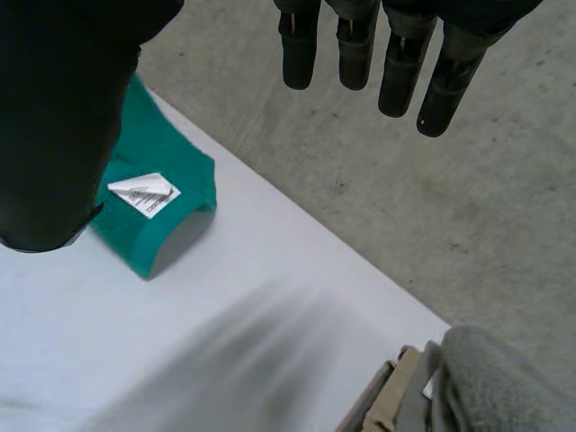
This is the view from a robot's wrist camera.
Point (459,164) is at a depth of 525 millimetres.
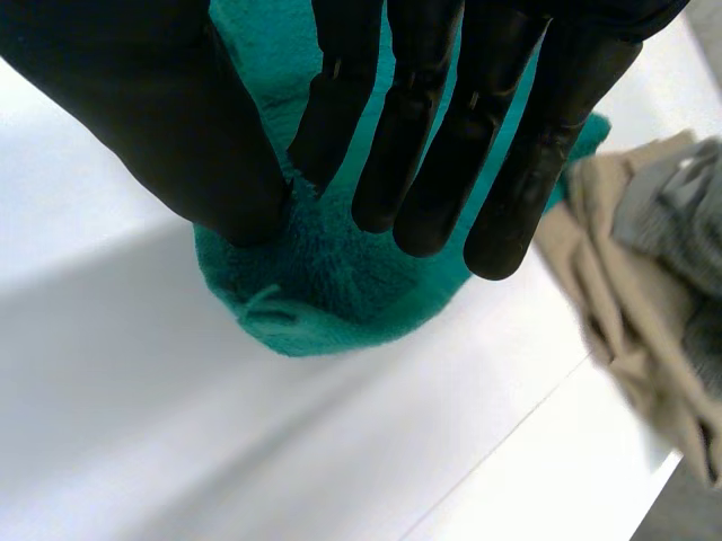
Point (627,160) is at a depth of 337 millimetres.
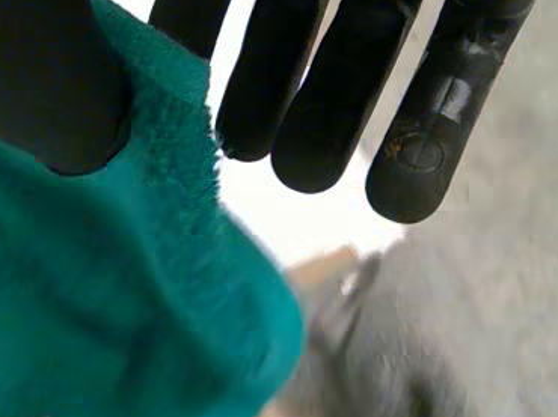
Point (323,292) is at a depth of 367 millimetres.
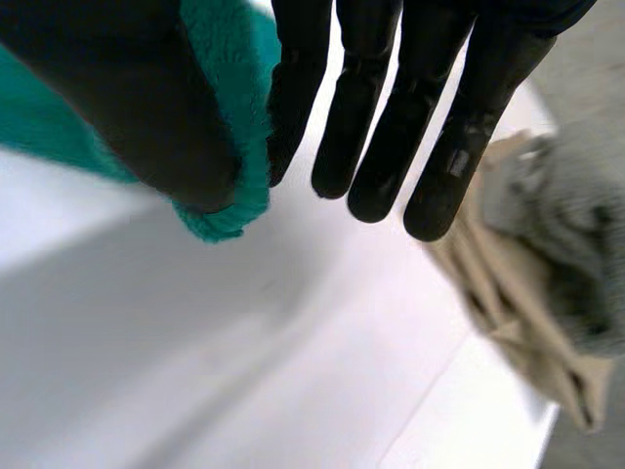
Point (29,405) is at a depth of 165 millimetres.
